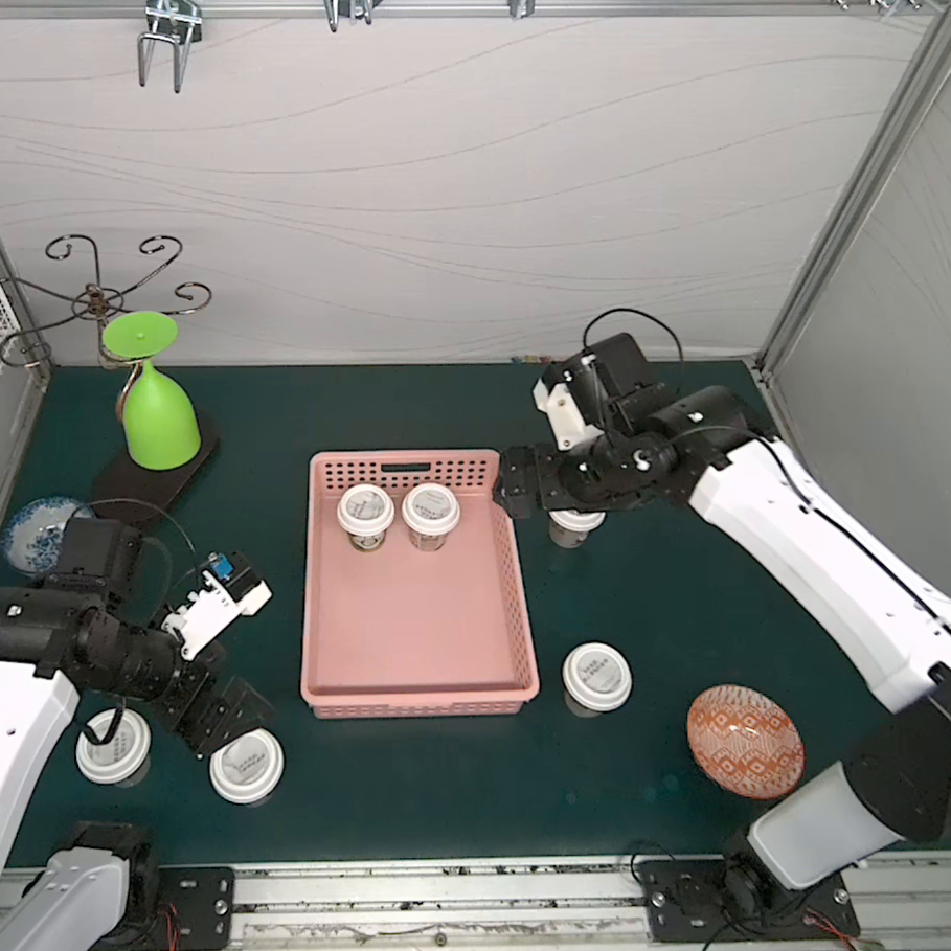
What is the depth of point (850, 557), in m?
0.485
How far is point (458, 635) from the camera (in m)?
0.936
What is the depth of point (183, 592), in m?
0.645
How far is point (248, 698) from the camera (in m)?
0.637
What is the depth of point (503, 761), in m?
0.852
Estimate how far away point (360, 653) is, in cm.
91.4
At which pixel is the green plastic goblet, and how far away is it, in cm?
(160, 426), 85.4 cm
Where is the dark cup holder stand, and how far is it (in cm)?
(95, 301), 85.1 cm
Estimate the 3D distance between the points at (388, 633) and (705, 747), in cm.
37.4
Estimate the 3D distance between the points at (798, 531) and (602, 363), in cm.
19.1
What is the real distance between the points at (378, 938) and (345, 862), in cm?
7.3
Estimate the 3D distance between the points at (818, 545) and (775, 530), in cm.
2.6
